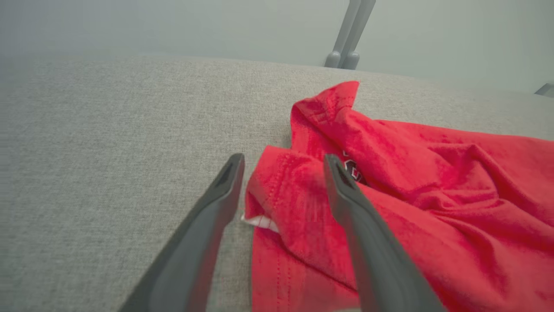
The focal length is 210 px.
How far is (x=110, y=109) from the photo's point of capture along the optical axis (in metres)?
0.17

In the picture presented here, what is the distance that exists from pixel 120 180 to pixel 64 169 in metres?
0.04

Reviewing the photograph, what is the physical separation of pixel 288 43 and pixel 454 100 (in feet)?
1.31

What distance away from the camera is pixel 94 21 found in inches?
16.82

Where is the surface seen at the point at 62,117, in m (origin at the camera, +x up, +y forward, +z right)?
(0.025, 0.158, -0.169)

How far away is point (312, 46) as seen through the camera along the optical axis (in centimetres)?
55.4

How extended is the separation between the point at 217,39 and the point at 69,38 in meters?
0.32

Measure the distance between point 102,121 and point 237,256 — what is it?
0.483ft

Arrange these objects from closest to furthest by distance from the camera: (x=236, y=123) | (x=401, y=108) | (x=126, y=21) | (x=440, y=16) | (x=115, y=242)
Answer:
(x=115, y=242) < (x=236, y=123) < (x=401, y=108) < (x=126, y=21) < (x=440, y=16)

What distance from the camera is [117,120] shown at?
0.535 ft

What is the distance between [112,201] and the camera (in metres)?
0.12

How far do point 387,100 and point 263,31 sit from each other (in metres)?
0.39

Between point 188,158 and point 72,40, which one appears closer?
point 188,158

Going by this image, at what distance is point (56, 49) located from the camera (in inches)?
17.77

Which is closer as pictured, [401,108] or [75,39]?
[401,108]

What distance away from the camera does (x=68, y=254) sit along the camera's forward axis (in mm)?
104

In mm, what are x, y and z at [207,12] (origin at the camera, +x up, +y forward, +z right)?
(299, 454, -153)

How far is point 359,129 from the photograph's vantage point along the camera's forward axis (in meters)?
0.13

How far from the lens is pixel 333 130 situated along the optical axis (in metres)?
0.14

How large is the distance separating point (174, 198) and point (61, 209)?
6.4 cm

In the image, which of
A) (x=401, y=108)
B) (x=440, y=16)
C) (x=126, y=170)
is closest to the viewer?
(x=126, y=170)

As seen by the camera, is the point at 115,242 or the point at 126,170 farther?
the point at 126,170

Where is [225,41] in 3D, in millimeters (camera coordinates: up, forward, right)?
(262, 511, -126)
